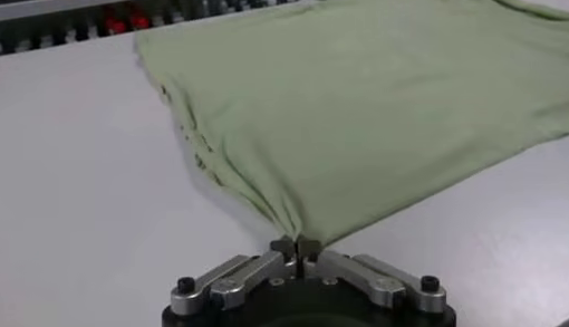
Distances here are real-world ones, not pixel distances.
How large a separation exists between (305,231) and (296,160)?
0.069 metres

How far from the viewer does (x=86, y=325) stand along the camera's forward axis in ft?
0.667

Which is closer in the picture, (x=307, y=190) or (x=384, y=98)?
(x=307, y=190)

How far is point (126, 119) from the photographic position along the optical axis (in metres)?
0.368

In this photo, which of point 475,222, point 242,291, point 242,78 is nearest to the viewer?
point 242,291

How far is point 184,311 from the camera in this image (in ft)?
0.511

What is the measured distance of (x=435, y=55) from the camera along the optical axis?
0.460 m

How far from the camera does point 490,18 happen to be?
0.555m

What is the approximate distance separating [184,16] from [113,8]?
9.93 inches

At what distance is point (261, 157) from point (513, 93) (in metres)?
0.276

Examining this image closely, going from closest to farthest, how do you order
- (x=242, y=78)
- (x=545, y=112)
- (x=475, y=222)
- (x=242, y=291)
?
(x=242, y=291) → (x=475, y=222) → (x=545, y=112) → (x=242, y=78)

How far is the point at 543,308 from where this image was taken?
20.8cm

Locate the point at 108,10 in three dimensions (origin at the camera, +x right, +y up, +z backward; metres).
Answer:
(-0.622, 0.539, -1.264)

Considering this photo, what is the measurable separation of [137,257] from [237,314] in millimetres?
110

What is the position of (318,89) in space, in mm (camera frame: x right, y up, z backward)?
(36, 79, -394)

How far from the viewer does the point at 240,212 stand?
0.266 m

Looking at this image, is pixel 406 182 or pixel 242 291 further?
pixel 406 182

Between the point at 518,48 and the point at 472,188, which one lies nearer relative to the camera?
the point at 472,188

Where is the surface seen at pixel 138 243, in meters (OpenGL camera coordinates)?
(-0.099, -0.054, -0.247)

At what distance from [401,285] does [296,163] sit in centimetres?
15.0

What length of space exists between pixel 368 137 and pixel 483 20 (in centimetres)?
36.5

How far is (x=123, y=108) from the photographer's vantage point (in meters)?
0.385

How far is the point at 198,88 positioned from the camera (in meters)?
0.404
